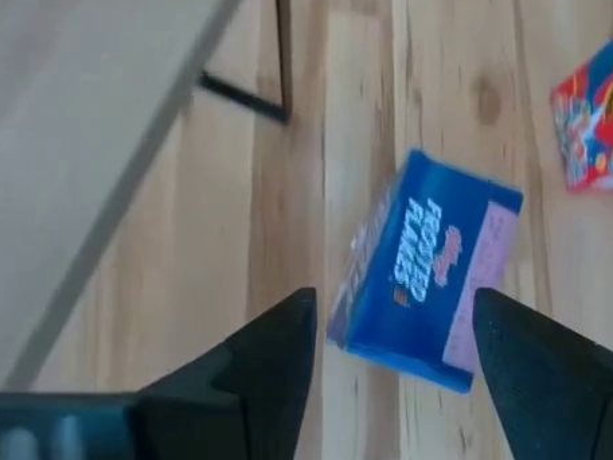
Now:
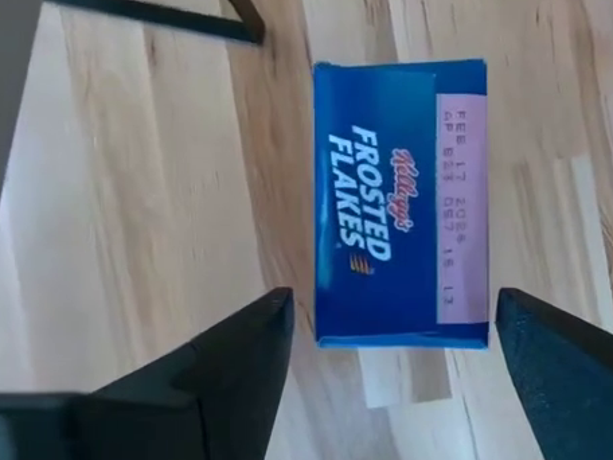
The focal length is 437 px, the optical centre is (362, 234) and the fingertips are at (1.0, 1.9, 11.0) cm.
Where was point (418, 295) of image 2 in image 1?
[434, 334]
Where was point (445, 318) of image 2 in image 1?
[448, 358]
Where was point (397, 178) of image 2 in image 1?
[446, 246]
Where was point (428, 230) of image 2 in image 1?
[455, 291]
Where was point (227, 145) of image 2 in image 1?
[239, 201]
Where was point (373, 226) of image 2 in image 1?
[419, 273]
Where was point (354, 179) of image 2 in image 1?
[417, 235]
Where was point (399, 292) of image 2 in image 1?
[422, 328]
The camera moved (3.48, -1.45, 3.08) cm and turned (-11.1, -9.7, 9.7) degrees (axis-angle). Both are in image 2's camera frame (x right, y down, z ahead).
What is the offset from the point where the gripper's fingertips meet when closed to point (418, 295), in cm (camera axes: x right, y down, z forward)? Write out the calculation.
Match in image 1: (434, 334)
Lens distortion: small
With the camera's turn undone = (434, 334) rotated by (11.1, 9.7, -9.7) degrees = (520, 230)
Disparity in x = 520 − 418 = 102 px
Pixels from centre = 520 − 362 = 158 px
Depth = (focal length × move right − pixels from centre × move ahead) ÷ disparity = (437 × 3.48 − 158 × 3.08) ÷ 102 = (1520.76 − 486.64) ÷ 102 = 1034.12 ÷ 102 = 10.1 cm
Right of the camera = (x − centre x) × depth ÷ focal length = (418 − 362) × 10.1 ÷ 437 = 1.3 cm
Down from the camera = (y − centre y) × depth ÷ focal length = (295 − 234) × 10.1 ÷ 437 = 1.4 cm
Offset = (right, down, depth) − fingertips = (1.3, 1.4, 10.1) − (1.0, 1.9, 11.0) = (0.3, -0.5, -0.9) cm
If I closed now, would that point be between the fingertips? yes
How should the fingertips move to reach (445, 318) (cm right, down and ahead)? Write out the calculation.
Match in image 1: (448, 358)
Lens distortion: small
With the camera's turn undone = (448, 358) rotated by (11.1, 9.7, -9.7) degrees = (537, 252)
Disparity in x = 537 − 445 = 92 px
Pixels from centre = 537 − 362 = 175 px
Depth = (focal length × move right − pixels from centre × move ahead) ÷ disparity = (437 × 3.48 − 175 × 3.08) ÷ 92 = (1520.76 − 539) ÷ 92 = 981.76 ÷ 92 = 10.7 cm
Right of the camera = (x − centre x) × depth ÷ focal length = (445 − 362) × 10.7 ÷ 437 = 2.0 cm
Down from the camera = (y − centre y) × depth ÷ focal length = (318 − 234) × 10.7 ÷ 437 = 2.1 cm
Offset = (right, down, depth) − fingertips = (2.0, 2.1, 10.7) − (1.0, 1.9, 11.0) = (1.0, 0.2, -0.3) cm
If I closed now, would that point be between the fingertips? yes
